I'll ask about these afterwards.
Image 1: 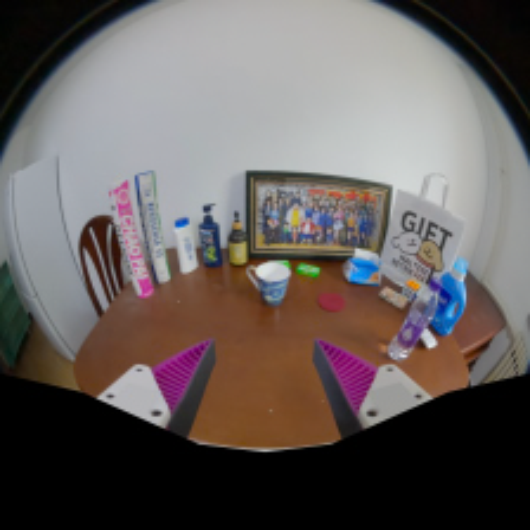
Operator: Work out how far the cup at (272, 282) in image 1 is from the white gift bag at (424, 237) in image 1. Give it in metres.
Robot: 0.547 m.
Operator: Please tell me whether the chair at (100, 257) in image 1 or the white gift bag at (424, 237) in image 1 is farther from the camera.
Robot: The chair.
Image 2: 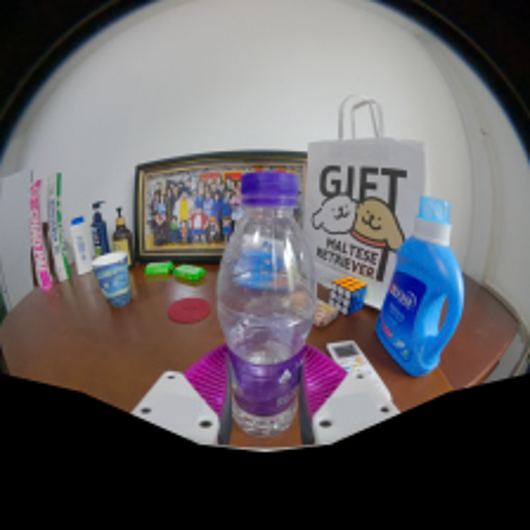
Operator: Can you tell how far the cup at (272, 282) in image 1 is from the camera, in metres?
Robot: 0.530 m.
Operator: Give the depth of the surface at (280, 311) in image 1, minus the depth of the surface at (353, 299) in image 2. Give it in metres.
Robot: 0.225 m.
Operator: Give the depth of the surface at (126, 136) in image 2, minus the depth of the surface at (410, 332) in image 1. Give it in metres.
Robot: 0.189 m.
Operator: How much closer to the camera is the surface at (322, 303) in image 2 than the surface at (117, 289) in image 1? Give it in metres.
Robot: 0.500 m.
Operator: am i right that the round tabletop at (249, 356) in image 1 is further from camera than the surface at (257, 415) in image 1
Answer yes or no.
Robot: Yes.
